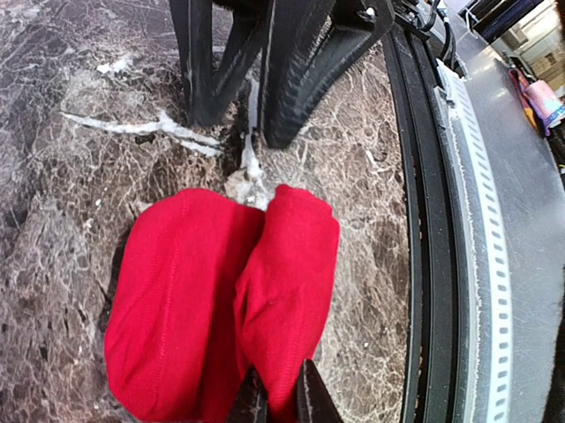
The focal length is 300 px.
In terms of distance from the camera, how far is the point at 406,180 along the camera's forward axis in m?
0.173

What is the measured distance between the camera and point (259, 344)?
0.079 metres

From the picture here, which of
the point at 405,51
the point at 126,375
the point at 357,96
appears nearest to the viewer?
the point at 126,375

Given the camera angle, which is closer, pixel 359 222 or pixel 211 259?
pixel 211 259

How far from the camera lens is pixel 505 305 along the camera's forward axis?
0.581ft

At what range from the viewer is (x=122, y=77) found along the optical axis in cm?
11.9

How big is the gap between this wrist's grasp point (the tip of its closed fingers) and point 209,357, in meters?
0.024

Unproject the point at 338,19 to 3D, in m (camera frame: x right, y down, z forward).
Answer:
(0.024, -0.074, 0.099)

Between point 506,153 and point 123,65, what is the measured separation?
0.367 meters

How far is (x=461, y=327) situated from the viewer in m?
0.154

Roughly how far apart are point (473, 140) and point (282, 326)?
0.260m

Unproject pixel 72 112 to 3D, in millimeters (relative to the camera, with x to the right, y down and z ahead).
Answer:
(-86, -43, 104)

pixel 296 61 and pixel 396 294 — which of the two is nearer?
pixel 296 61

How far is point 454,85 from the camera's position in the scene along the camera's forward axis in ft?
0.876

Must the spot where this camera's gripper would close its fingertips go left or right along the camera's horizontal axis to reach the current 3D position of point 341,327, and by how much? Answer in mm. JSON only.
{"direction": "right", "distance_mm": 26}

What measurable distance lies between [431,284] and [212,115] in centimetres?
14.4

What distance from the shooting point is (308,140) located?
150 millimetres

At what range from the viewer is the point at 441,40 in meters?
0.324

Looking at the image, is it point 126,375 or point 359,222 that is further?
point 359,222

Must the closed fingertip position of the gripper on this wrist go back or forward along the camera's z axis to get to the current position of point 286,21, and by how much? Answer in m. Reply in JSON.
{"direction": "back", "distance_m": 0.017}

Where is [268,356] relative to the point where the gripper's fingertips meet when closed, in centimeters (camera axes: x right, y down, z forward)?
(-0.4, -1.3, -1.4)

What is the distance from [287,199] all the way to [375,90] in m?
0.141

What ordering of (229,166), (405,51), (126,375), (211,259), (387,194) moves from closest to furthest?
(126,375)
(211,259)
(229,166)
(387,194)
(405,51)

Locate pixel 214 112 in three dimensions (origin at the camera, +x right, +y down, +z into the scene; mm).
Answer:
(-25, -41, 117)

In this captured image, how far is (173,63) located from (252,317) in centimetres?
12.4

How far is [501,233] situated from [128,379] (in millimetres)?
269

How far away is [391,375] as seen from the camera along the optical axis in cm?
12.3
